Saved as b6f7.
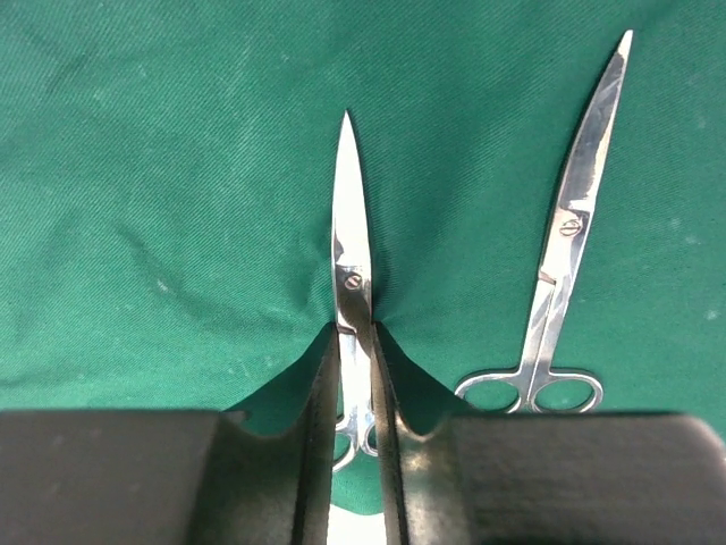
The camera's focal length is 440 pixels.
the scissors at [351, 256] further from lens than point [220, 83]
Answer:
Yes.
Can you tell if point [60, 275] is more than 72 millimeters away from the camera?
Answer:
Yes.
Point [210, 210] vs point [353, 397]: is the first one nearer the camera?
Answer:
Yes.
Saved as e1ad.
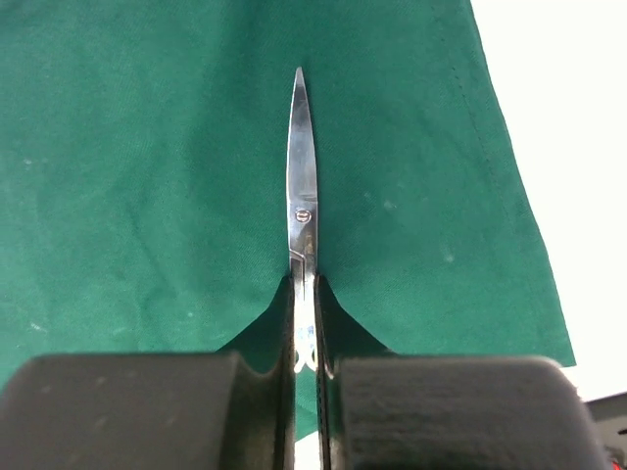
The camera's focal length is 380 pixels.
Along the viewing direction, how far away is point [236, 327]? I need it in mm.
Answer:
160 millimeters.
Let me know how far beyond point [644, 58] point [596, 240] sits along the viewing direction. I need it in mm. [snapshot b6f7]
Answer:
27 millimeters.
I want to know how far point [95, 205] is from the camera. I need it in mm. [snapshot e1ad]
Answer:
127 millimeters.
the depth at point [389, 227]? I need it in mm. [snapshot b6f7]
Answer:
122 millimeters.
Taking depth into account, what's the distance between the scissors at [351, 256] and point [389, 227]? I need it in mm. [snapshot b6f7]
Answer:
14 millimeters.
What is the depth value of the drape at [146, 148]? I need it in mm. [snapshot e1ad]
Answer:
116 millimeters.
